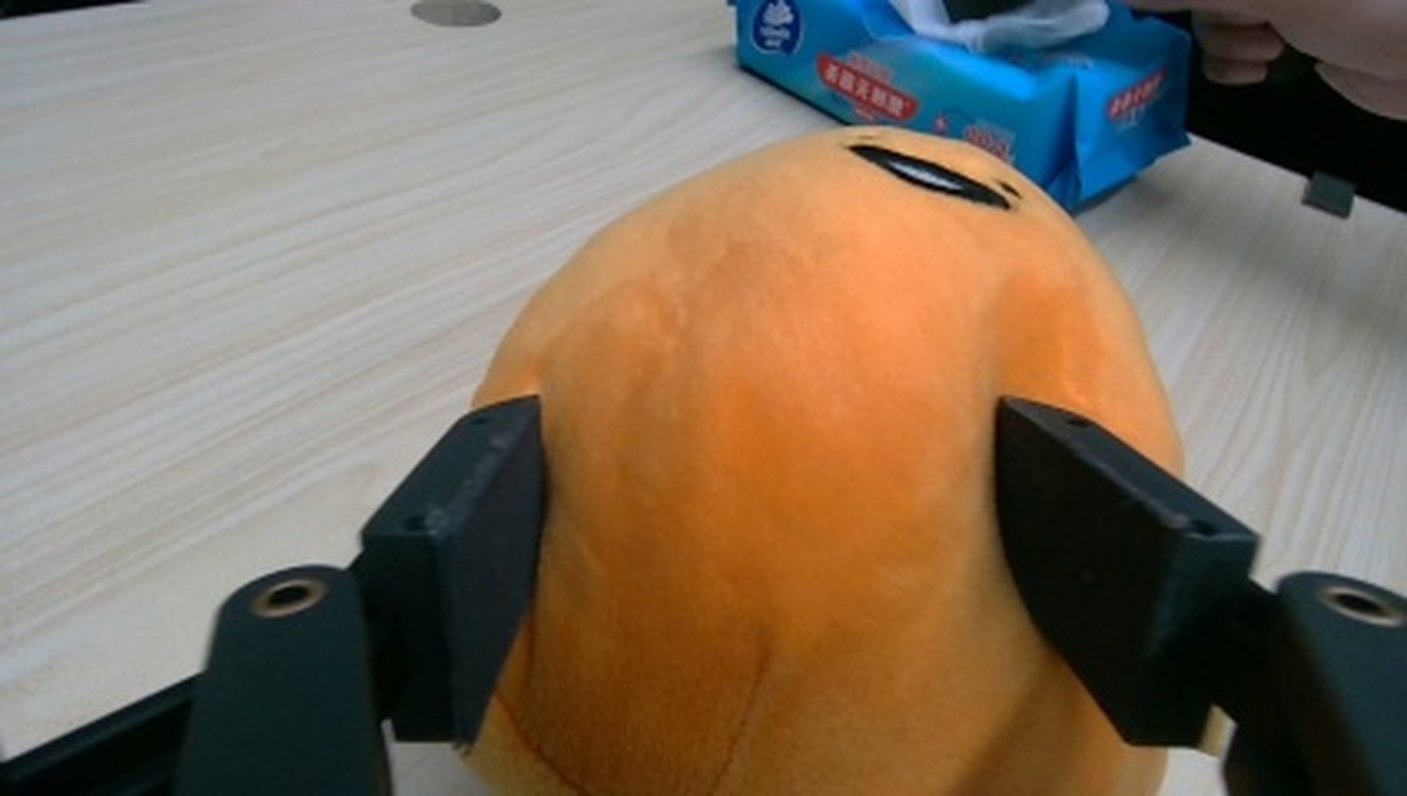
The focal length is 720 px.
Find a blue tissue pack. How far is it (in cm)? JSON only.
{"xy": [930, 84], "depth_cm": 31.4}
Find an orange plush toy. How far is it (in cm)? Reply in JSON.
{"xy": [781, 313], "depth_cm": 8.5}
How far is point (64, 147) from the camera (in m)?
0.269
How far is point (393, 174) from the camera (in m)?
0.283
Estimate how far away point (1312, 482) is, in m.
0.223
